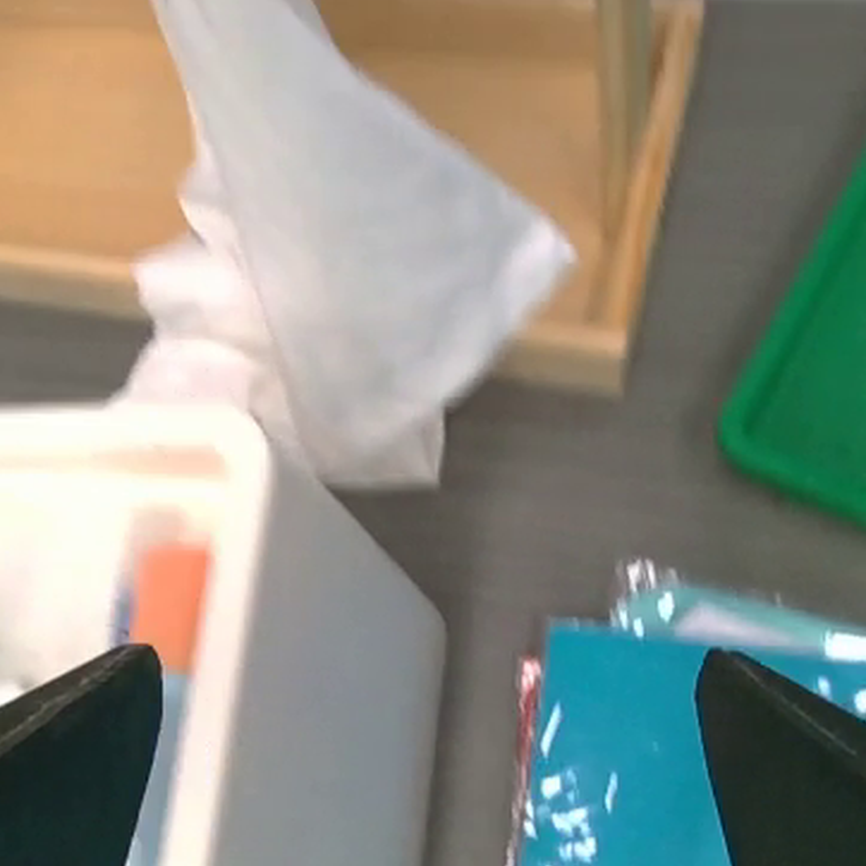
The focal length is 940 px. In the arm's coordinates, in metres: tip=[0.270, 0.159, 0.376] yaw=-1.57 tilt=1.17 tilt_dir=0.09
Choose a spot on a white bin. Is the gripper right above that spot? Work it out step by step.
White bin: pixel (8, 515)
Where the gripper would land: (565, 771)
Error right in the picture ≈ -0.172 m
Error up in the picture ≈ 0.075 m
Picture right, in the arm's axes = (cos(yaw), sin(yaw)) = (cos(-1.57), sin(-1.57)) = (0.001, -1.000)
Picture up, in the arm's axes = (-sin(yaw), cos(yaw)) = (1.000, 0.001)
Move = error right × picture right + error up × picture up = -0.172 × (0.001, -1.000) + 0.075 × (1.000, 0.001) = (0.075, 0.172) m
Target = tip + move = (0.270, 0.159) + (0.075, 0.172) = (0.345, 0.331) m
Length of the move = √(0.075² + 0.172²) = 0.188 m
Lined up (within 0.02 m)? 0.188 ≥ 0.02, so no
